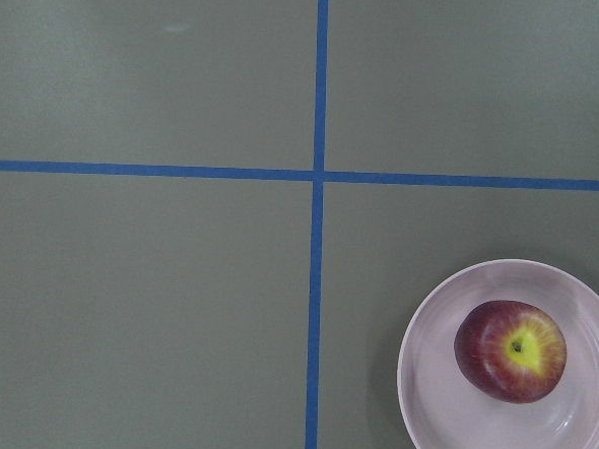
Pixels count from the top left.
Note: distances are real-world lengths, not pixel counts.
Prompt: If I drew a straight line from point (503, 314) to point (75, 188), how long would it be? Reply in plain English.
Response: Just about 38.3 centimeters.

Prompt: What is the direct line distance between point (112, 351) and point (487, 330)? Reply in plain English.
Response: It's about 31.4 centimeters.

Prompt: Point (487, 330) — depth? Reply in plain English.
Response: Somewhere near 35.2 centimeters.

